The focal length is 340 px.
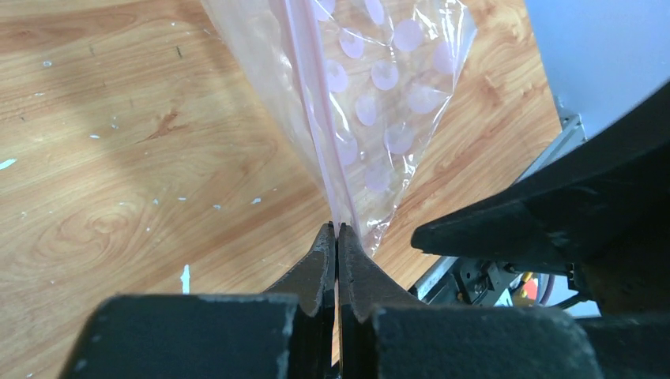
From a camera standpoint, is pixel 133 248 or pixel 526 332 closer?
pixel 526 332

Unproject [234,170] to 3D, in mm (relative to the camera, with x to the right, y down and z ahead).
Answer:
(-70, -14, 223)

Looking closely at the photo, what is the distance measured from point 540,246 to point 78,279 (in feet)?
0.724

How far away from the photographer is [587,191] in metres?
0.114

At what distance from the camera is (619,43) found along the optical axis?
1.576 feet

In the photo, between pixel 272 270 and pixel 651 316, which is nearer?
pixel 651 316

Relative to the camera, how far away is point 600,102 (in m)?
0.533

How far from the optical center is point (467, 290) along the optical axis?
0.347m

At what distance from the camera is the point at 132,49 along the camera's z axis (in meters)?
0.193

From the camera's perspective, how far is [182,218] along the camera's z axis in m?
0.203

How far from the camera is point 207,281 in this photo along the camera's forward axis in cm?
20.9

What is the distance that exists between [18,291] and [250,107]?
0.513 ft

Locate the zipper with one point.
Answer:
(304,79)

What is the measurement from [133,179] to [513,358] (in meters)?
0.207

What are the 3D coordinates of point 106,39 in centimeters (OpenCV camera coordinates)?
(-12.9, -8.5, 18.6)

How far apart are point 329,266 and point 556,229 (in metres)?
0.093

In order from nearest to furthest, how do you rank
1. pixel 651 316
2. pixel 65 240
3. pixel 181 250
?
pixel 651 316, pixel 65 240, pixel 181 250

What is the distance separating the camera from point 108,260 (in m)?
0.180
